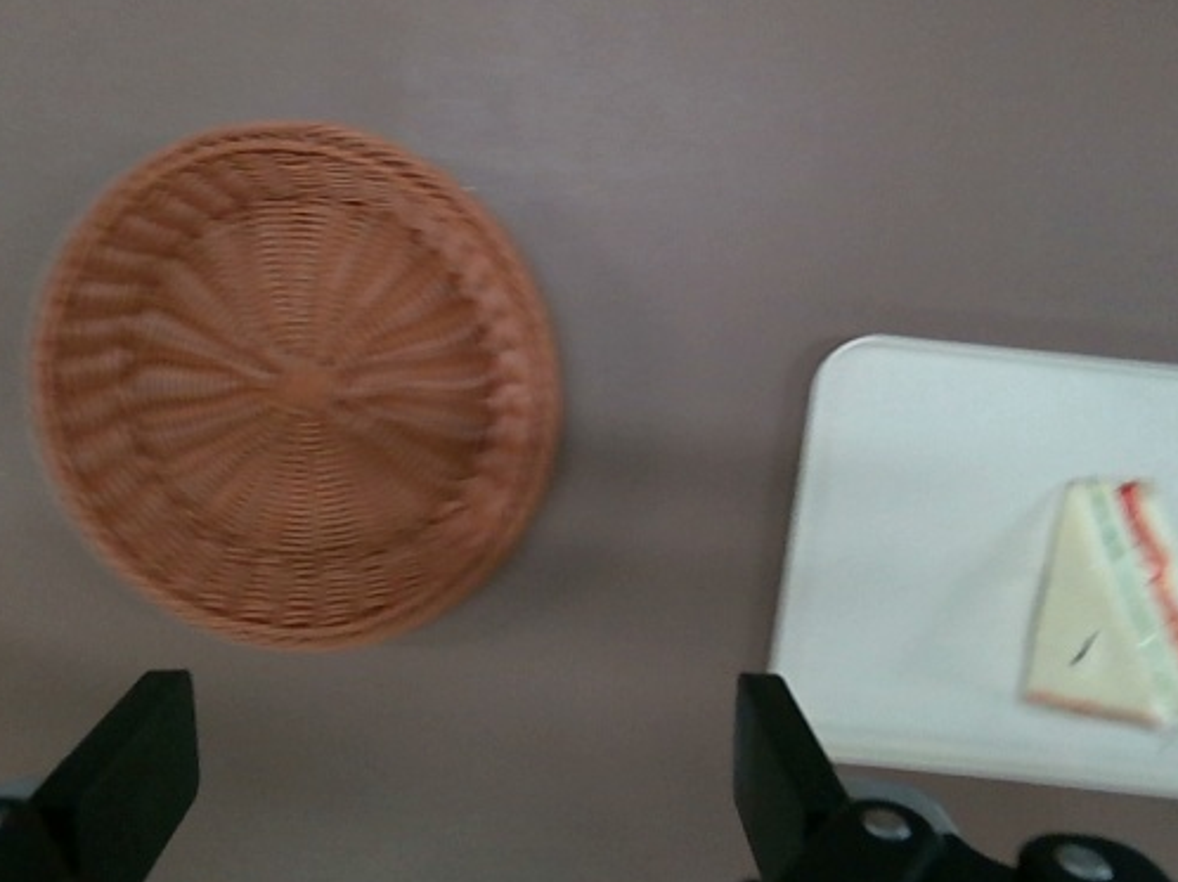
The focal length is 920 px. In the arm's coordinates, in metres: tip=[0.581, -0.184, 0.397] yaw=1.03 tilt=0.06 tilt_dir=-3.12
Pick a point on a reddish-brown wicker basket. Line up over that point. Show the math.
Reddish-brown wicker basket: pixel (287, 381)
Where the gripper would land: (535, 416)
Gap right in the picture ~ -0.147 m
Gap up in the picture ~ 0.016 m
Picture right, in the arm's axes = (cos(yaw), sin(yaw)) = (cos(1.03), sin(1.03)) = (0.515, 0.857)
Picture up, in the arm's axes = (-sin(yaw), cos(yaw)) = (-0.857, 0.515)
Move = gap right * picture right + gap up * picture up = -0.147 * (0.515, 0.857) + 0.016 * (-0.857, 0.515) = (-0.089, -0.118) m
Goal = tip + move = (0.581, -0.184) + (-0.089, -0.118) = (0.492, -0.302) m
Distance to move = sqrt((-0.089)**2 + (-0.118)**2) = 0.148 m
Lined up to begin with (within 0.02 m)? 0.148 >= 0.02, so no
